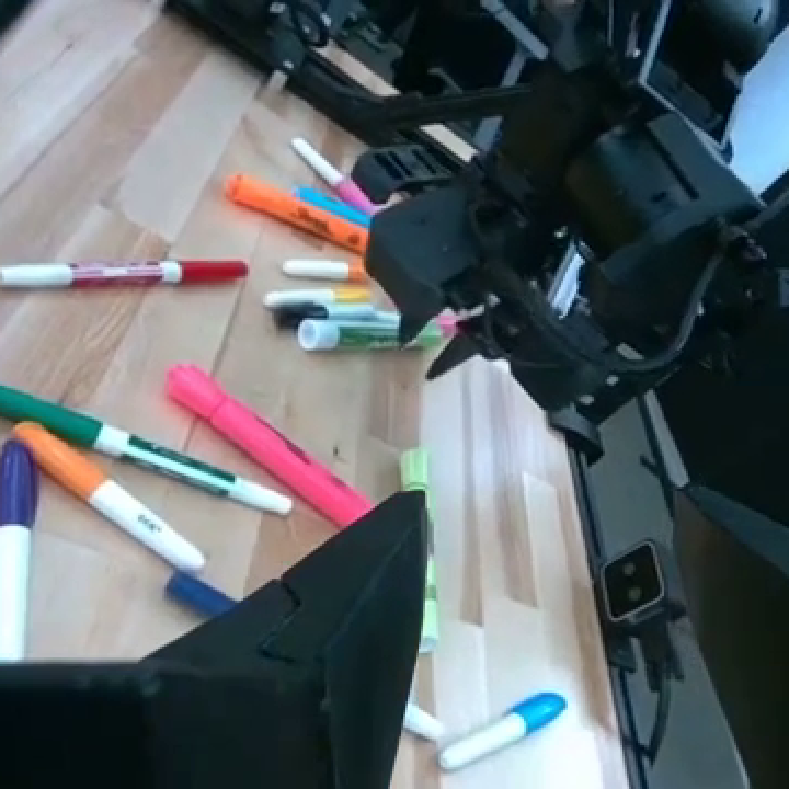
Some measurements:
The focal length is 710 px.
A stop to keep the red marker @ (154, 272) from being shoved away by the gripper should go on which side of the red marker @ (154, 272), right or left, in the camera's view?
left

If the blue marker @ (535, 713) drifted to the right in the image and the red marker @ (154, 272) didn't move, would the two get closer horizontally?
no

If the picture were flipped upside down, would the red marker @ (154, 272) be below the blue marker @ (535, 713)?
yes

